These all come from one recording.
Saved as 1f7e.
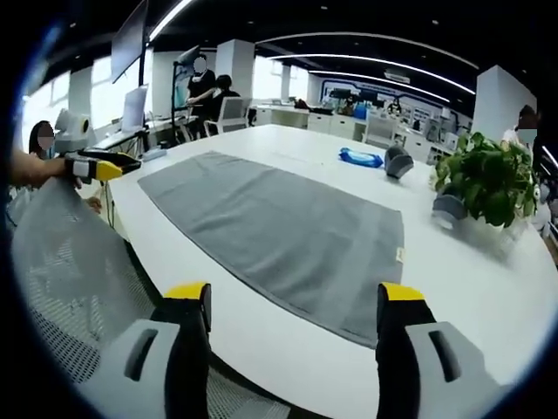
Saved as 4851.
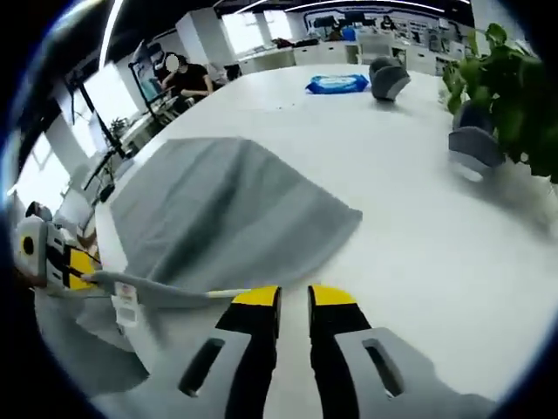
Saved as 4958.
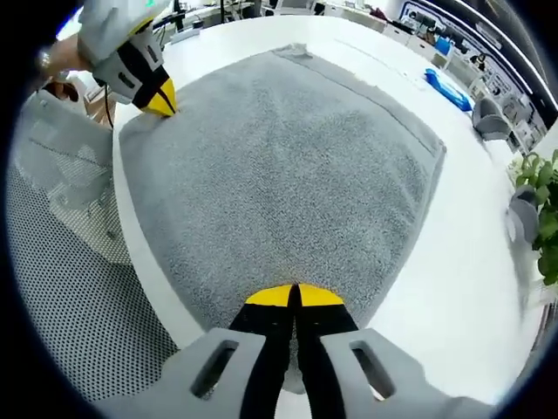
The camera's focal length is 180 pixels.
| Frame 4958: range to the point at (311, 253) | 13.1 centimetres |
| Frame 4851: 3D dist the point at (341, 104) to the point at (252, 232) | 36.1 centimetres |
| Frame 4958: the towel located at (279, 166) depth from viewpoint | 15.9 centimetres |
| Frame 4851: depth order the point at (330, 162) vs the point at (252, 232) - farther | the point at (330, 162) |
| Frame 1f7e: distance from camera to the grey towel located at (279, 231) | 31.8 centimetres |
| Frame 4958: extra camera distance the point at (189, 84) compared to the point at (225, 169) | 6.0 centimetres |
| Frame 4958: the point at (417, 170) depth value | 17.3 centimetres |
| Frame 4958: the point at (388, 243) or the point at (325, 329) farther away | the point at (388, 243) |
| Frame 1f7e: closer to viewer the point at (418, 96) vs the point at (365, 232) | the point at (365, 232) |
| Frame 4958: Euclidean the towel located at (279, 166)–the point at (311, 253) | 7.8 centimetres |
